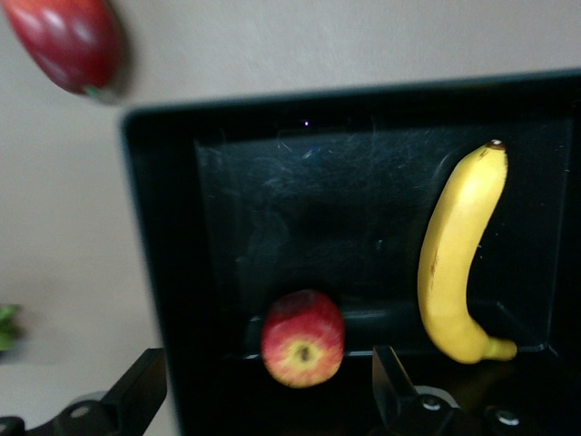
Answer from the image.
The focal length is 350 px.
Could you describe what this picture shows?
A black tray on a pale surface holds a banana and a red apple, with a glossy red item outside it at the top left and dark gripper fingers along the bottom edge.
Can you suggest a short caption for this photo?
Fruit in a black tray
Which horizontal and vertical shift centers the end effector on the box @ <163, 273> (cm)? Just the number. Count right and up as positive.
-7.6, 2.2
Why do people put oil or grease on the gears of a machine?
It reduces friction and wear so the gears turn smoothly and last longer.
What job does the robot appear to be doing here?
Possibly sorting or picking up produce
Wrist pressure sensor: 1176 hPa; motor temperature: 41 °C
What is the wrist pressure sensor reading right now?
The wrist pressure sensor reads 1176 hPa.
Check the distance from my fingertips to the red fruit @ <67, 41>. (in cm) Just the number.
23.7
